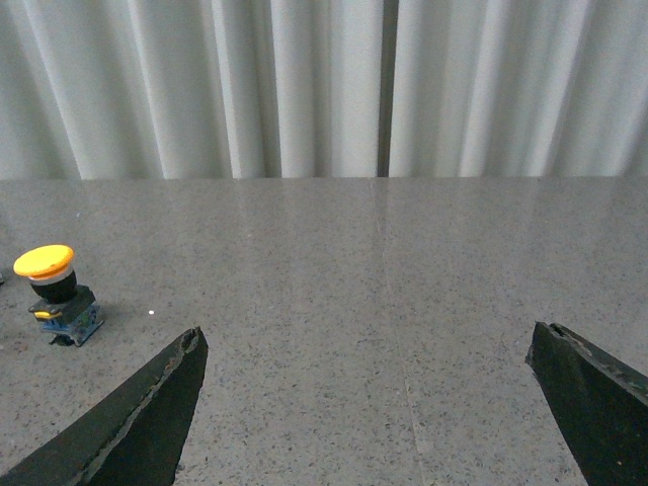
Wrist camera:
Looking down from my wrist, is the yellow button at (x=44, y=262) off to my left? -> Yes
find the forward offset of the yellow button at (x=44, y=262) from the fingertips along the gripper's axis
Give it in cm. -> 17.5 cm
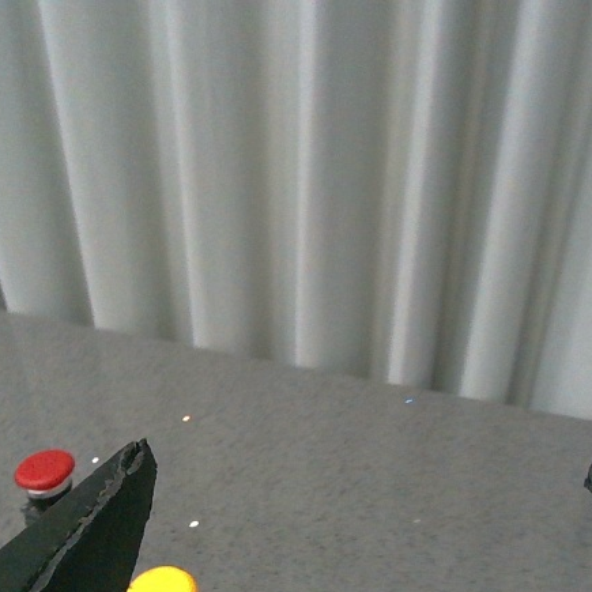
Looking down from my wrist, is the red button off to my left? -> Yes
find the forward offset of the red button from the fingertips along the gripper's axis
Give it in cm. -> 19.6 cm
